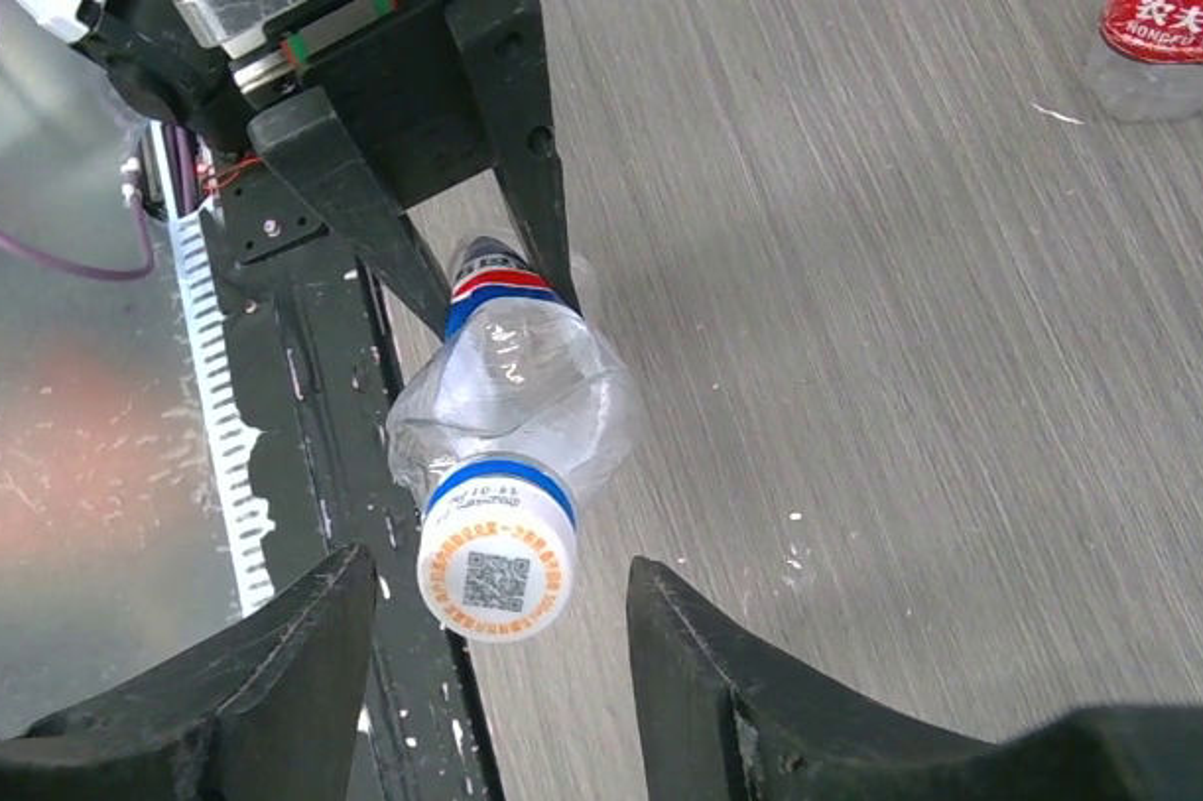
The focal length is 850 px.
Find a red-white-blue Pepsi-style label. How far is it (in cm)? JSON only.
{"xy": [493, 274], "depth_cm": 24.9}
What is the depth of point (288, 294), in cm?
54.7
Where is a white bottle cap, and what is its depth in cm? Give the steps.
Location: (499, 532)
Edges: (497, 459), (497, 642)
Size in pixels = 642 − 459 = 183 px
True size ≈ 3.5 cm
Distance from the camera = focal length × true size / size in pixels = 850 × 3.5 / 183 = 16.3 cm
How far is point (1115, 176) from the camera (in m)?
0.41
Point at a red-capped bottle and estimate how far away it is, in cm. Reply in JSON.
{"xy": [1178, 50], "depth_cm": 36.0}
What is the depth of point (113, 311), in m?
0.59
